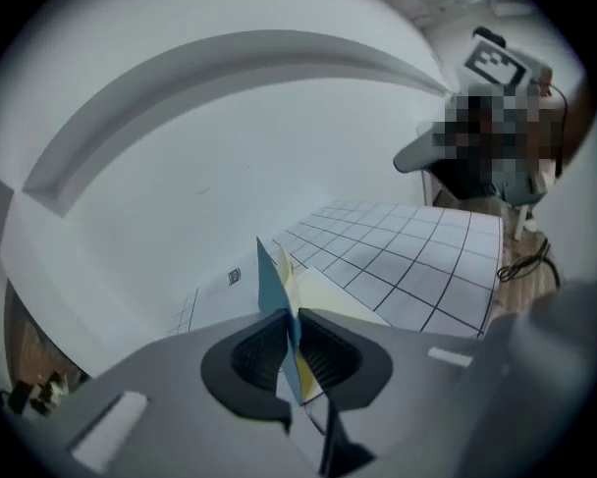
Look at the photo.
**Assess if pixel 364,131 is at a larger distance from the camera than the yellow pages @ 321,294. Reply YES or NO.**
YES

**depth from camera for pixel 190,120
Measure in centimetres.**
32.8 centimetres

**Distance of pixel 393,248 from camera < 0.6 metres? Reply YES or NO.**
YES

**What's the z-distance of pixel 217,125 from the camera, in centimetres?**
37.4 centimetres

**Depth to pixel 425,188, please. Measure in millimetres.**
1046 millimetres

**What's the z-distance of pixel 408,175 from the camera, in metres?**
0.932 metres

